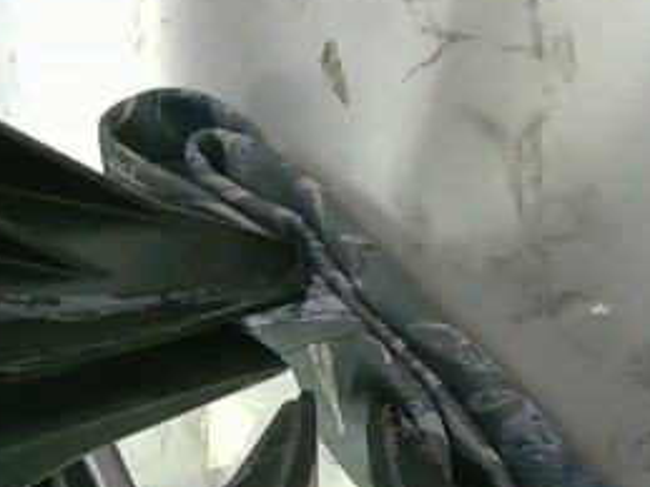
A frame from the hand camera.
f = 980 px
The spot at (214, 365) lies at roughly 6.5 inches from the camera.
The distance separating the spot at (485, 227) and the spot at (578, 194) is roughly 0.8 inches.
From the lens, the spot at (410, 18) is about 5.5 inches away.
